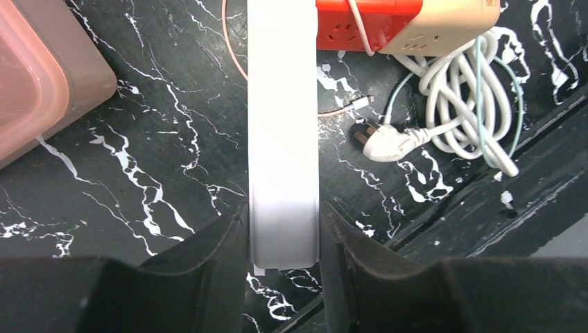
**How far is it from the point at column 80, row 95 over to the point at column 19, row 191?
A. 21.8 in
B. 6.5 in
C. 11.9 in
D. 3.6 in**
B

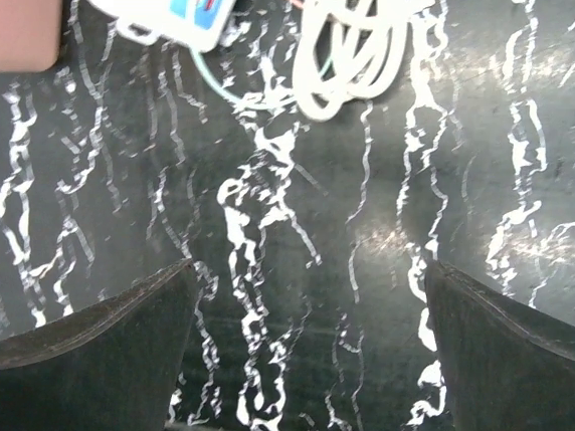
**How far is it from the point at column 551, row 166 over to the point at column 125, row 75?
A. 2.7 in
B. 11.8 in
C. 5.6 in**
B

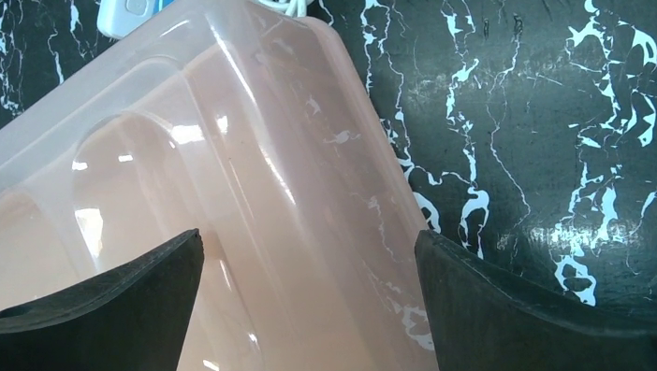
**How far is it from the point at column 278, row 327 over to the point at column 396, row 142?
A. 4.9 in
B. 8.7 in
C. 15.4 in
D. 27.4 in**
B

